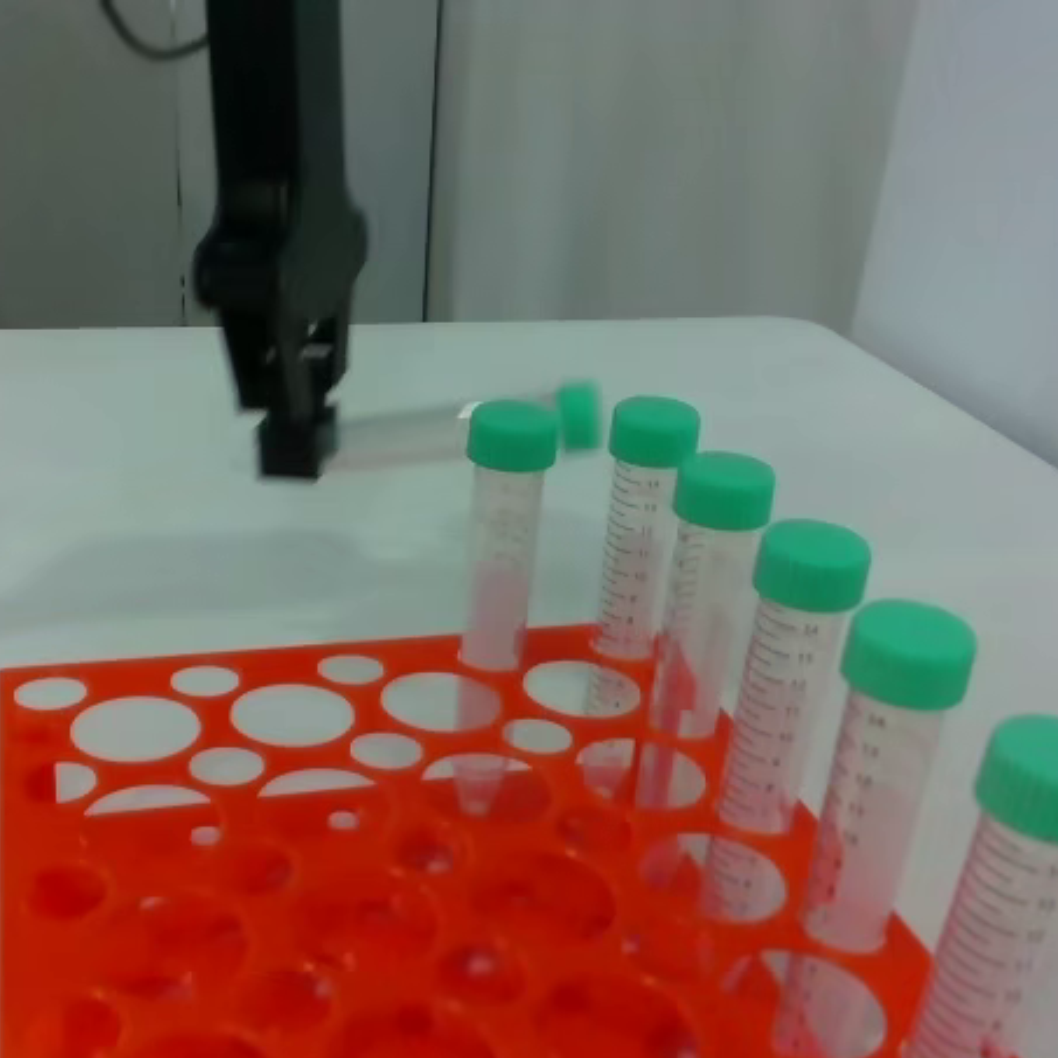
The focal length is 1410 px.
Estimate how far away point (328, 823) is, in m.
0.311
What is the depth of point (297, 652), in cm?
35.6
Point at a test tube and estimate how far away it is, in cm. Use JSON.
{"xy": [722, 491], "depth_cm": 29.2}
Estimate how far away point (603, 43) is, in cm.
131.7
